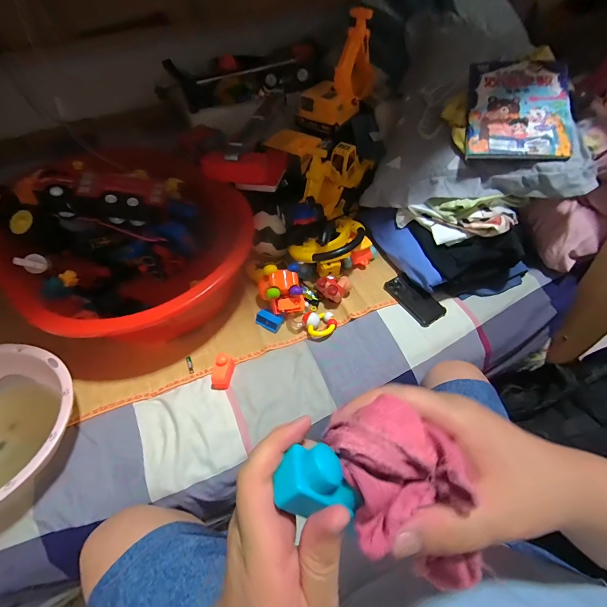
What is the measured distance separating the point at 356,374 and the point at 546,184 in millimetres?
550

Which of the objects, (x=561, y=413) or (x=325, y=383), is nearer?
(x=325, y=383)

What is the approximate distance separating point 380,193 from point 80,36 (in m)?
1.473

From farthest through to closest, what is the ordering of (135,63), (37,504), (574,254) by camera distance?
(135,63), (574,254), (37,504)

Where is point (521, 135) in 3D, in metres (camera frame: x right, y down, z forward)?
(0.448, -0.344, 0.635)

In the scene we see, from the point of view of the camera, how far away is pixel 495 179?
67.6 centimetres

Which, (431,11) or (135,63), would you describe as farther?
(135,63)

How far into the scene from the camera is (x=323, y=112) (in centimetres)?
102.9

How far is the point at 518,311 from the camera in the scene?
0.777 meters

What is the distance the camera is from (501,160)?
25.74 inches

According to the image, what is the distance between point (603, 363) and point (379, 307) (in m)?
0.646

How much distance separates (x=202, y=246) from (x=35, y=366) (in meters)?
0.460

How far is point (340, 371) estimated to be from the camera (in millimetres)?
674

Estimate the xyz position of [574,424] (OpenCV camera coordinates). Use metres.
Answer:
(0.719, 0.319, 0.819)

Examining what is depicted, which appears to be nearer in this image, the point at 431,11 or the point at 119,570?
the point at 119,570

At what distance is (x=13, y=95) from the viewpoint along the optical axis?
125.2 centimetres

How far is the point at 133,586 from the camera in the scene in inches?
16.58

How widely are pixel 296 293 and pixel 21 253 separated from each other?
0.689 meters

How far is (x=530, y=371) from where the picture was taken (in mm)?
877

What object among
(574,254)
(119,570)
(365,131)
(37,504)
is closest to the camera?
(119,570)

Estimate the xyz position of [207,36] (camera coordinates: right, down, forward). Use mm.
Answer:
(-450, -1247, 1444)

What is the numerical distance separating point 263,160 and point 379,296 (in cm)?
54.4

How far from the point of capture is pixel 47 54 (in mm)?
1253
